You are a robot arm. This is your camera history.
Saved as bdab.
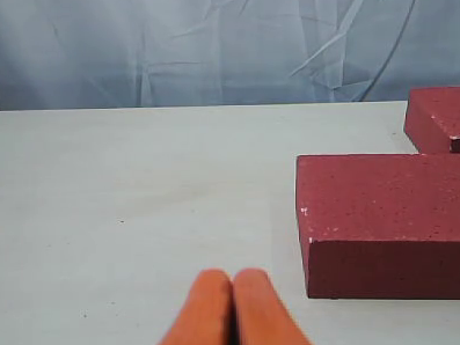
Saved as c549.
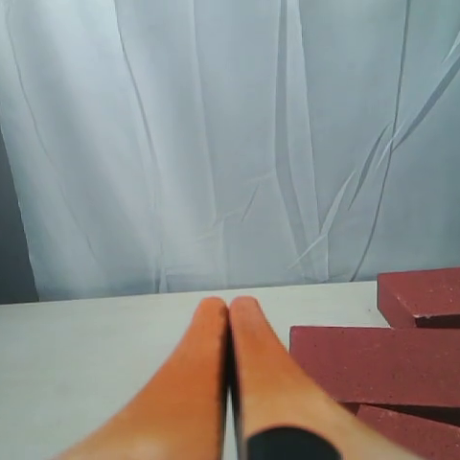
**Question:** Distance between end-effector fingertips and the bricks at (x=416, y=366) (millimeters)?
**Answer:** 369

